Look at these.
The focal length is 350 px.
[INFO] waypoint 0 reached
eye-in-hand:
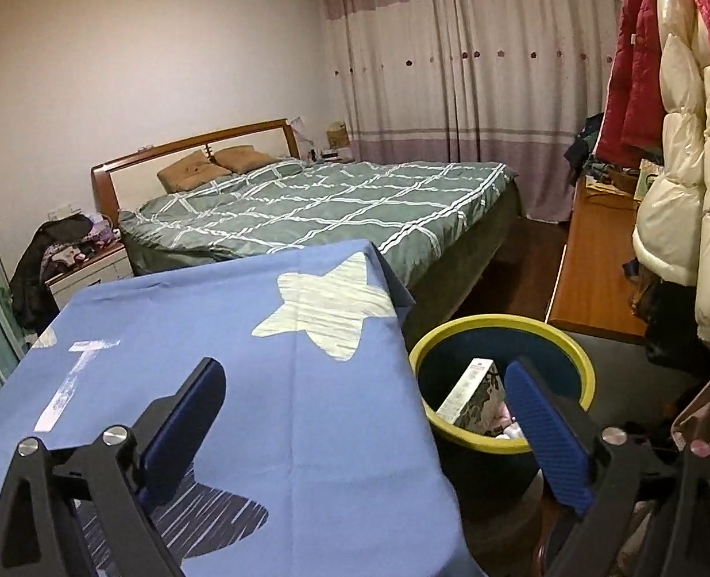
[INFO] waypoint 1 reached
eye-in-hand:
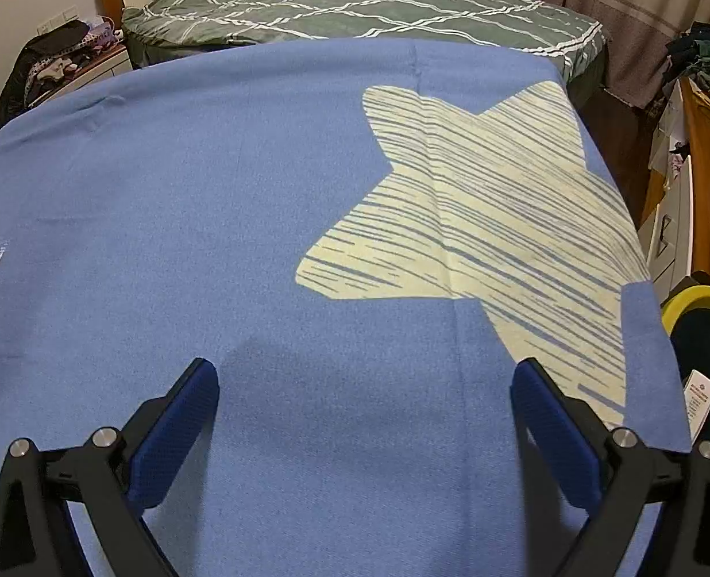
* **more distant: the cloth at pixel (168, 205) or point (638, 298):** cloth at pixel (168, 205)
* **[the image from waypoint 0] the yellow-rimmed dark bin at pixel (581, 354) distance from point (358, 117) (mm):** 3515
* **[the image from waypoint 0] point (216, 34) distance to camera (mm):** 2301
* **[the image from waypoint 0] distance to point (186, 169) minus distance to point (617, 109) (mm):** 1860
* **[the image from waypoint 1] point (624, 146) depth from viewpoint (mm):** 1513
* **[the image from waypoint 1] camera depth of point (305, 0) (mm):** 1033
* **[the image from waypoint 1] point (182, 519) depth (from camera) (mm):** 89
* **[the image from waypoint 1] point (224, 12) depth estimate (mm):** 1014
